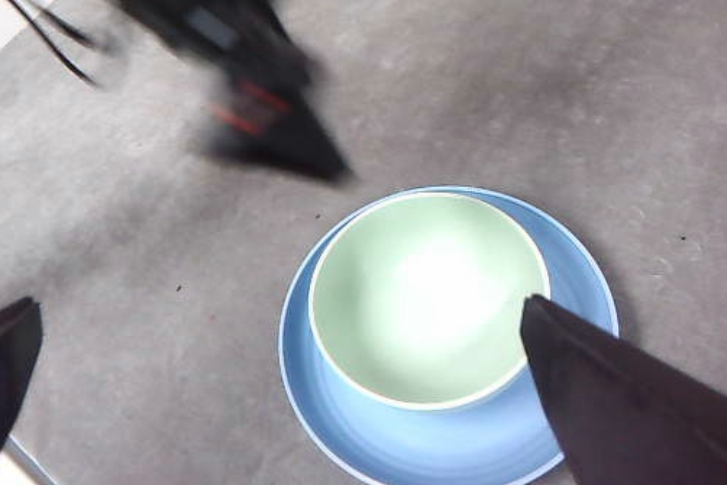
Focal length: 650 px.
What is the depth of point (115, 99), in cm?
69.1
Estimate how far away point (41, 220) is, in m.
0.608
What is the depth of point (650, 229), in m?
0.412
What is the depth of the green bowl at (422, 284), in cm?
39.4
